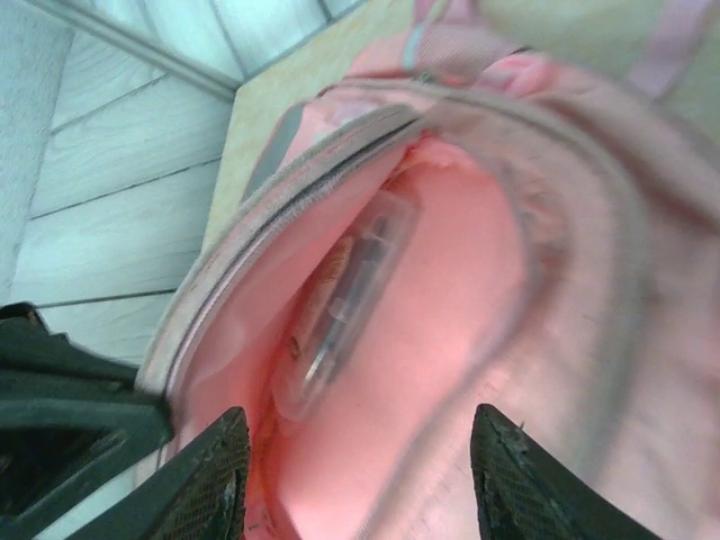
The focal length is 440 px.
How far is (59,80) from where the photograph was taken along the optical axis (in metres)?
0.63

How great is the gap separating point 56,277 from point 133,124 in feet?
0.86

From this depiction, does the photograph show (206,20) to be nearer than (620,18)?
No

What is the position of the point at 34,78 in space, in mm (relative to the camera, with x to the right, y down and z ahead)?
(-462, -270, 615)

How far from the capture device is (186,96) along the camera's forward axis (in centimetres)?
74.3

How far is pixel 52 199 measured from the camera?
0.62 m

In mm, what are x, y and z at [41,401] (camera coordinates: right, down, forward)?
(-98, 40, 132)

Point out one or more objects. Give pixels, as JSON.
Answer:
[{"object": "small clear flat case", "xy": [342, 298]}]

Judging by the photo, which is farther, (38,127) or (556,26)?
(38,127)

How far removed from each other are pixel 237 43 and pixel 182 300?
66.4 cm

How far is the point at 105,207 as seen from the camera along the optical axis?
669 millimetres

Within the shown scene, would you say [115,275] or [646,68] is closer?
[646,68]

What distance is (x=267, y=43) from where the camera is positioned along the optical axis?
65.2 centimetres

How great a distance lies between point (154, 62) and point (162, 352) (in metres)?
0.71

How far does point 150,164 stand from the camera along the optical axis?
709mm

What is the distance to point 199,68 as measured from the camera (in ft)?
2.40

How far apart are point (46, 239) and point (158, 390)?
0.61 meters

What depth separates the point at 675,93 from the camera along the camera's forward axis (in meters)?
0.21
